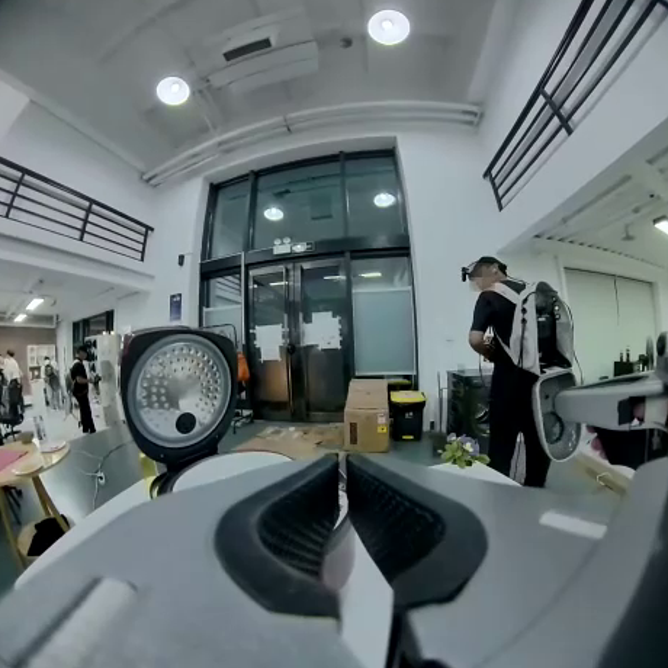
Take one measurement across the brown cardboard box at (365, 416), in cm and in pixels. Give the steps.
Physical span: about 45.6 cm
Edge pixels: (344, 416), (388, 416)
Span in pixels = 388 - 344 = 44 px
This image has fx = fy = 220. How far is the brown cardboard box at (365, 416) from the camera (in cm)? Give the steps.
Distance = focal length * physical span / span in pixels = 220 * 45.6 / 44 = 228.0 cm
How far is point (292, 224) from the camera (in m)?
3.286
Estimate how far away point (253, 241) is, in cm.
339.9
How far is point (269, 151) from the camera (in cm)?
287.3
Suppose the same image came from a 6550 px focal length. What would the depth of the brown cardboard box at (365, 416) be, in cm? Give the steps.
Distance = focal length * physical span / span in pixels = 6550 * 45.6 / 44 = 6788.2 cm
